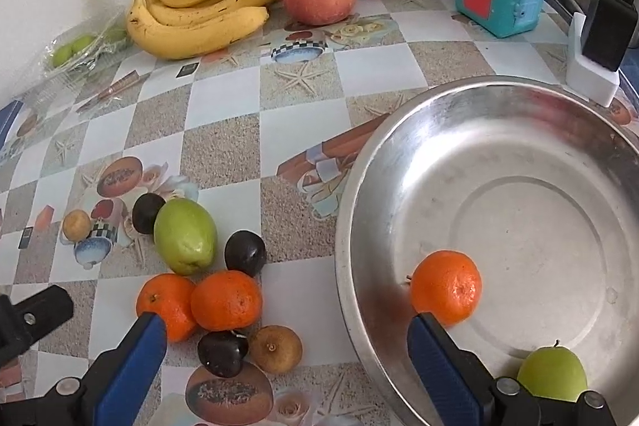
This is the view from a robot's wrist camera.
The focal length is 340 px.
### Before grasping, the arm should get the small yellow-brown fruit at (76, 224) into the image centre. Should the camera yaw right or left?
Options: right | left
left

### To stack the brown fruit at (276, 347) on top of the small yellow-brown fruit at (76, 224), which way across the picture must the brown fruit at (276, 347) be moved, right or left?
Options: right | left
left

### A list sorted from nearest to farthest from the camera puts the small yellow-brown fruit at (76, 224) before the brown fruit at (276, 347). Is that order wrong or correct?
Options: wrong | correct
wrong

